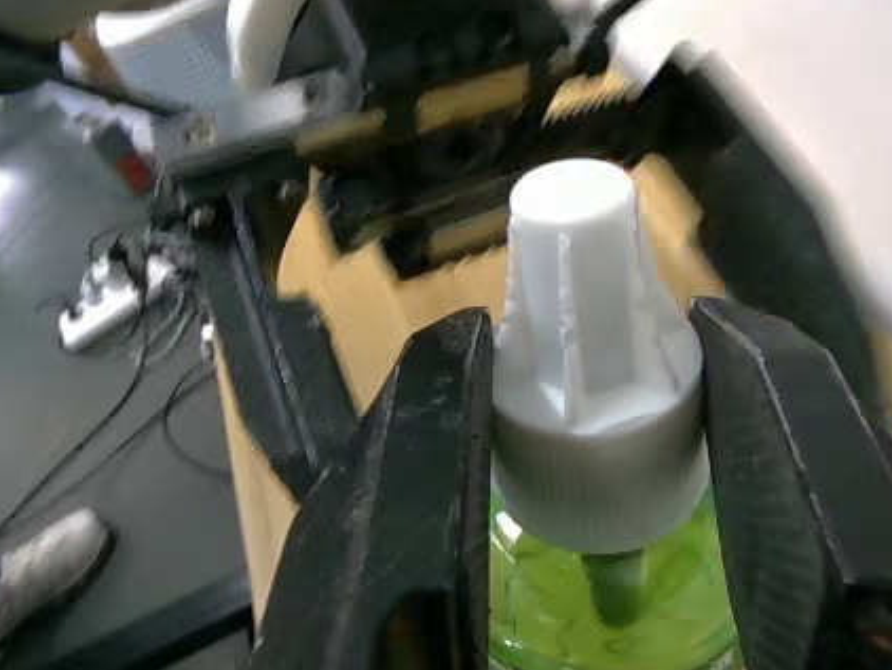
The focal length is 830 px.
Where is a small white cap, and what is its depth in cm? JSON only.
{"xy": [599, 442], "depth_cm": 8.6}
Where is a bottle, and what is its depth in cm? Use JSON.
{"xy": [614, 639], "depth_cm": 10.5}
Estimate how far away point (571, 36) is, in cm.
14.2
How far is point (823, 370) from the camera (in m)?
0.076
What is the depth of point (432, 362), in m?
0.083
